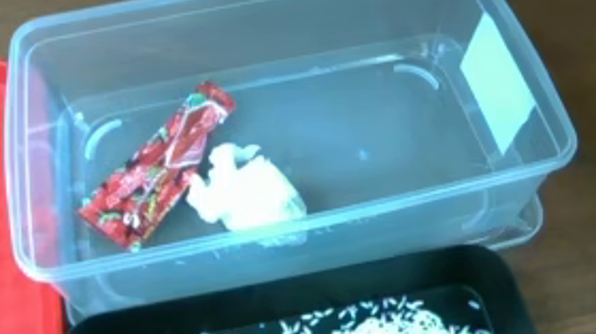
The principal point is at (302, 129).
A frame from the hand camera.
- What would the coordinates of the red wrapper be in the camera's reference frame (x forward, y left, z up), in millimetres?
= (461, 111, -45)
